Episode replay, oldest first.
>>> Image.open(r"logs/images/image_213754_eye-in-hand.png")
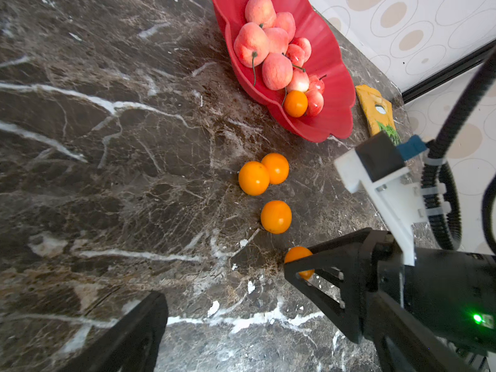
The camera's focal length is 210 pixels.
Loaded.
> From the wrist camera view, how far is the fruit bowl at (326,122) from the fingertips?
Estimated at 277 millimeters.
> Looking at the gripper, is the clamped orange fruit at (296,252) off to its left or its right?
Right.
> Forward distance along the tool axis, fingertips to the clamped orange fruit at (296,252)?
About 100 millimeters, forward only.
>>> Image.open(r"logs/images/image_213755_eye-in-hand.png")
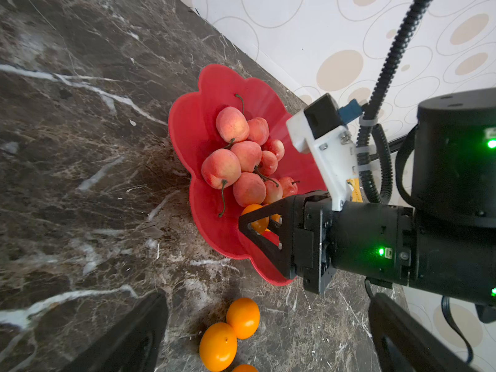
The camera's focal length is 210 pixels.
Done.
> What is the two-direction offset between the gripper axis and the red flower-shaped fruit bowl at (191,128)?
Shift 77 millimeters left and 41 millimeters up.
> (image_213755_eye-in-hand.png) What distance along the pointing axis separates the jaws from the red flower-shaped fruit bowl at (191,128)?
Around 153 millimeters forward.
